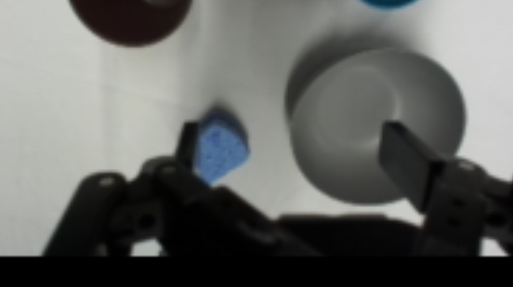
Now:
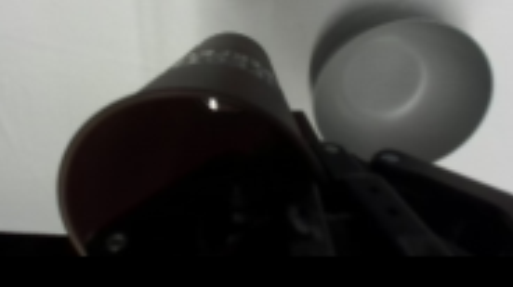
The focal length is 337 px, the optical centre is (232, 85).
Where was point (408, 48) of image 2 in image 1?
[383, 78]
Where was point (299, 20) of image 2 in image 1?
[276, 45]
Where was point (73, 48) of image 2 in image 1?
[29, 64]
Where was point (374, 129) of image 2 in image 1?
[349, 159]
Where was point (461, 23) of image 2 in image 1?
[433, 55]
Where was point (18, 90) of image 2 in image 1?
out of view
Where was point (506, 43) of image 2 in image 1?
[474, 76]
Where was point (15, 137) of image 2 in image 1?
out of view
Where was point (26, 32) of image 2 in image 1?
out of view
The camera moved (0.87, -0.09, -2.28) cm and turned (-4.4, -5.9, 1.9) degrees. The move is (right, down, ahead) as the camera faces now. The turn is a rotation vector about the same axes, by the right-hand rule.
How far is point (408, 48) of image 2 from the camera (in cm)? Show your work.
In image 1: (383, 78)
Lens distortion: small
Without the rotation = (383, 78) rotated by (4.4, 5.9, -1.9) degrees = (427, 45)
Shift in x = 427 − 408 = 19 px
Pixels from centre = 427 − 232 = 195 px
Depth = (focal length × move right − pixels from centre × move ahead) / shift = (337 × 0.87 − 195 × (-2.28)) / 19 = (293.19 − (-444.6)) / 19 = 737.79 / 19 = 38.8 cm
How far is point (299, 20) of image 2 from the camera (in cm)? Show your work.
In image 1: (276, 45)
Lens distortion: small
Without the rotation = (276, 45) rotated by (4.4, 5.9, -1.9) degrees = (311, 15)
Shift in x = 311 − 299 = 12 px
Pixels from centre = 311 − 232 = 79 px
Depth = (focal length × move right − pixels from centre × move ahead) / shift = (337 × 0.87 − 79 × (-2.28)) / 12 = (293.19 − (-180.12)) / 12 = 473.31 / 12 = 39.4 cm
